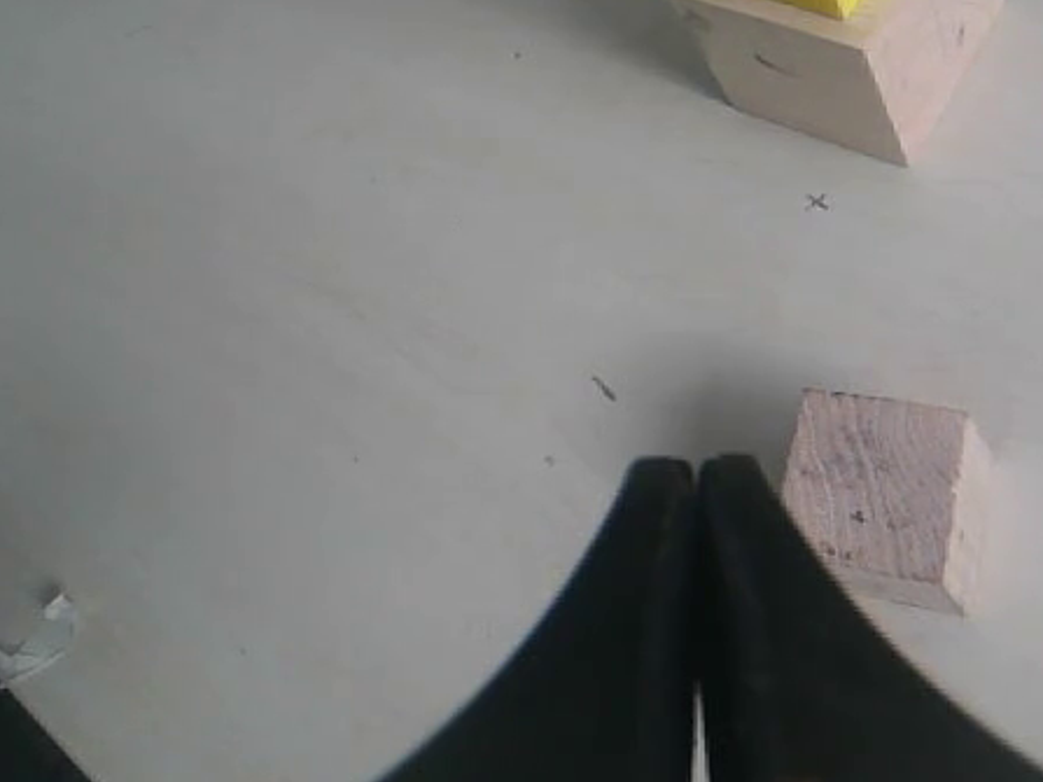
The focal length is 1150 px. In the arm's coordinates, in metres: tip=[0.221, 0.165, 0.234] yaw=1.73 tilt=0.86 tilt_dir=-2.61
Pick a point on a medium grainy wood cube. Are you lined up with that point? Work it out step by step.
Medium grainy wood cube: pixel (890, 477)
Where the gripper would land if lowered vertically: (1008, 685)
Offset right in the picture: about -0.021 m
Offset up in the picture: about 0.051 m
Picture right, in the arm's axes = (cos(yaw), sin(yaw)) = (cos(1.73), sin(1.73)) = (-0.159, 0.987)
Picture up, in the arm's axes = (-sin(yaw), cos(yaw)) = (-0.987, -0.159)
Move = offset right * picture right + offset up * picture up = -0.021 * (-0.159, 0.987) + 0.051 * (-0.987, -0.159) = (-0.047, -0.029) m
New position = tip + move = (0.221, 0.165) + (-0.047, -0.029) = (0.174, 0.136) m
Distance to move = sqrt((-0.047)^2 + (-0.029)^2) = 0.055 m
Lined up (within 0.02 m)? 0.055 >= 0.02, so no
